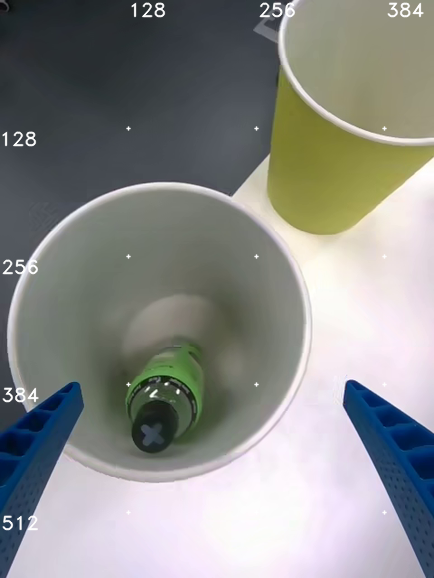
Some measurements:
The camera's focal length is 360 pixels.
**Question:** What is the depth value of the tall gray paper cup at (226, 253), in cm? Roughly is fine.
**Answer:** approx. 33 centimetres

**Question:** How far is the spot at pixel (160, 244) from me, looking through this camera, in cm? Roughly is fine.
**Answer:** approx. 35 centimetres

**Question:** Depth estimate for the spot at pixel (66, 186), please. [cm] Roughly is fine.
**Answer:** approx. 140 centimetres

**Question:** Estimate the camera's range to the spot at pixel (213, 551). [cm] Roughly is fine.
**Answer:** approx. 40 centimetres

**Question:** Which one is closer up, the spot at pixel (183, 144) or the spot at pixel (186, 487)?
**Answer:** the spot at pixel (186, 487)

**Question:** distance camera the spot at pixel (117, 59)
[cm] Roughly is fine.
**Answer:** approx. 159 centimetres

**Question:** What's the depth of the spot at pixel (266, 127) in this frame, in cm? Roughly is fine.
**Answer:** approx. 150 centimetres

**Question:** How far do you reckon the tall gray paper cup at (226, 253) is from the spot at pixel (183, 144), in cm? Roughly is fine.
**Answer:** approx. 128 centimetres

